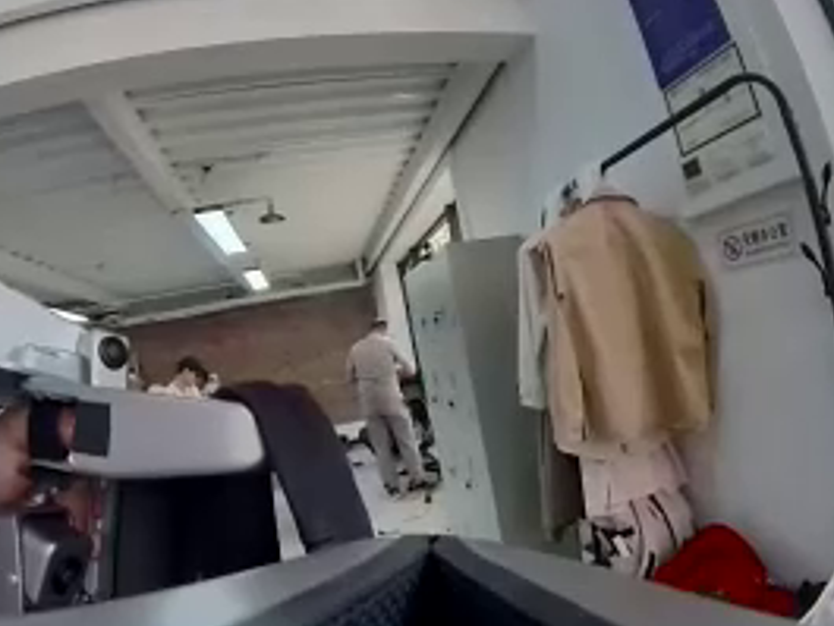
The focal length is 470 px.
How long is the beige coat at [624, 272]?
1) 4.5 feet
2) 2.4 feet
2)
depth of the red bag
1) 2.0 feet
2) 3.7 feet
2)
